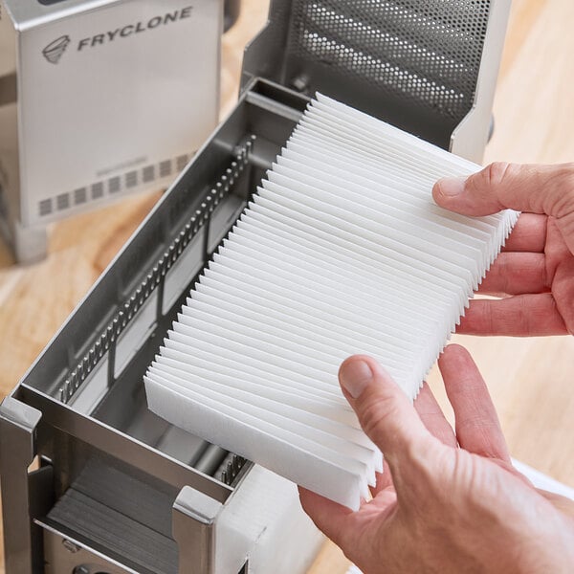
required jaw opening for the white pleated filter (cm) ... 11.6
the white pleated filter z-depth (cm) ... 87.5
